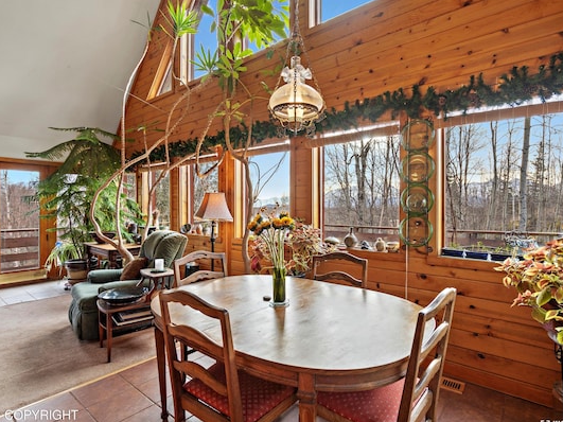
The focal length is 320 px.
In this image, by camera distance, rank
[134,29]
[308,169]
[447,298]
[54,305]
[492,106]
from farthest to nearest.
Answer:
[134,29] > [54,305] > [308,169] > [492,106] > [447,298]

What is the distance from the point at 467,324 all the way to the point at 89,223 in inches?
225

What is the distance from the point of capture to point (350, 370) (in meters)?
1.12

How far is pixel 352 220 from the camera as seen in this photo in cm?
327

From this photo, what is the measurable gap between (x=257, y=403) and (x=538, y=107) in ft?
7.97

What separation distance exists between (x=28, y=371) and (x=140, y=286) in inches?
39.1

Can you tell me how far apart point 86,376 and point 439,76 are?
3.65 meters

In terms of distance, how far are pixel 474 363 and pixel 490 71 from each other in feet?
7.17

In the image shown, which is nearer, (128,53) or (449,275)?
(449,275)

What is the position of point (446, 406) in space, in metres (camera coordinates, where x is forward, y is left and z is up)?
(2.05, -1.10, -1.30)

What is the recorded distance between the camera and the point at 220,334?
1.44 meters

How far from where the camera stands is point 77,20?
5.00m

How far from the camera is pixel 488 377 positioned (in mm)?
2225

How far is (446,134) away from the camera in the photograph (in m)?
2.58

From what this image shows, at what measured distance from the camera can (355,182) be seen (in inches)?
128

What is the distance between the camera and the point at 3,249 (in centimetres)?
569

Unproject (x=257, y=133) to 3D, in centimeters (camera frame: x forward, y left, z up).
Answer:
(385, 28, 94)

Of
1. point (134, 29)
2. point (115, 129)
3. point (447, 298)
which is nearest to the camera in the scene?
point (447, 298)

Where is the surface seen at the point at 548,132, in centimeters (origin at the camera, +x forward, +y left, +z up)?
(223, -198, 59)

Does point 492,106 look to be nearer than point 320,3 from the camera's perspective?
Yes

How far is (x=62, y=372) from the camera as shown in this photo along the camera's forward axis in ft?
8.58

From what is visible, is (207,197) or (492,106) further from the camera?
(207,197)

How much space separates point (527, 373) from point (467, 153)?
1.68 m
